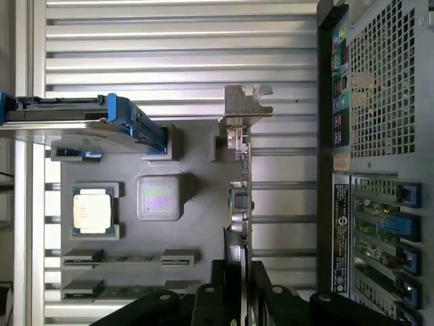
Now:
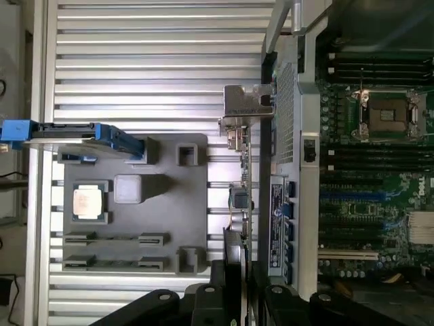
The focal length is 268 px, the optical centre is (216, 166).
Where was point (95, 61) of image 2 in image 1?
[98, 27]
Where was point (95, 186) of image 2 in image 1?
[102, 190]
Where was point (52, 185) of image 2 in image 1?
[46, 189]
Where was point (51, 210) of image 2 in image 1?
[45, 222]
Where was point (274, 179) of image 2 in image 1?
[336, 178]
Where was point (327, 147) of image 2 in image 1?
hidden
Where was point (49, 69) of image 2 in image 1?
[38, 37]
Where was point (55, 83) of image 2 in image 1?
[47, 56]
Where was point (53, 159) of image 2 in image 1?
[46, 155]
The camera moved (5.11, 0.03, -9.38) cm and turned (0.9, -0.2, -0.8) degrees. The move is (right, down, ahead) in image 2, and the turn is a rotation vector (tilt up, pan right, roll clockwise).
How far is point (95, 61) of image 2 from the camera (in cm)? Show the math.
Match in image 1: (98, 27)
Lens distortion: small
Corrected for the turn = (98, 27) rotated by (-0.9, 0.2, 0.8) degrees = (102, 31)
Parallax in y = 31 − 61 = -30 px
Pixels from centre = 31 − 166 = -135 px
Depth = (focal length × move down − pixels from centre × move ahead) / parallax = (268 × 0.03 − (-135) × (-9.38)) / (-30) = (8.04 − 1266.3) / (-30) = -1258.26 / (-30) = 41.9 cm
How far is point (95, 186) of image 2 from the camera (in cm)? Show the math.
Match in image 1: (102, 190)
Lens distortion: small
Corrected for the turn = (102, 190) rotated by (-0.9, 0.2, 0.8) degrees = (103, 193)
Parallax in x = 103 − 95 = 8 px, too small to triangulate
Depth by eye ≈ 39.1 cm
